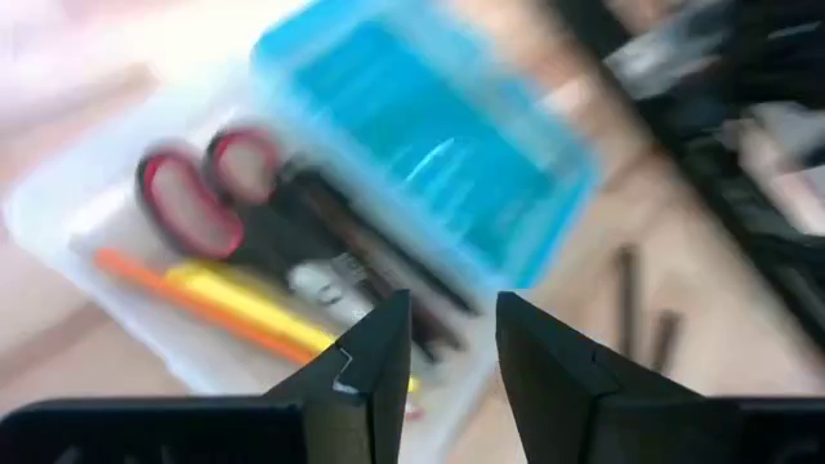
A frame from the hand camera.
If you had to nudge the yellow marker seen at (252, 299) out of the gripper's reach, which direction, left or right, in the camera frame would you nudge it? Left
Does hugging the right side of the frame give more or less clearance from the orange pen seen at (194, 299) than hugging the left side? More
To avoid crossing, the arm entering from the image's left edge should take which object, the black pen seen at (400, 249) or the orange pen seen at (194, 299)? The orange pen
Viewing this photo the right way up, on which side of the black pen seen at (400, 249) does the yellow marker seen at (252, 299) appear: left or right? Left
